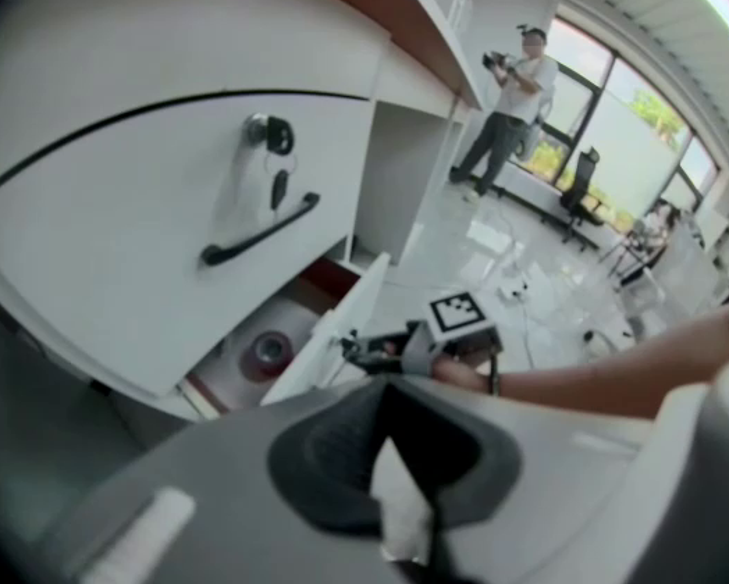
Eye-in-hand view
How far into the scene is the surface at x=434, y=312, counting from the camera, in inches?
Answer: 8.6in
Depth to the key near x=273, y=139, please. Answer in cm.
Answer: 9.3cm
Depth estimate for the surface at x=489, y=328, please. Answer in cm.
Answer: 18.8cm
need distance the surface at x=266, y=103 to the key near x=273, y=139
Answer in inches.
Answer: 1.3in
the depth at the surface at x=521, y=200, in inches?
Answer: 85.0in
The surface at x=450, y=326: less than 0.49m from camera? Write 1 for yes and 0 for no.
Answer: 1
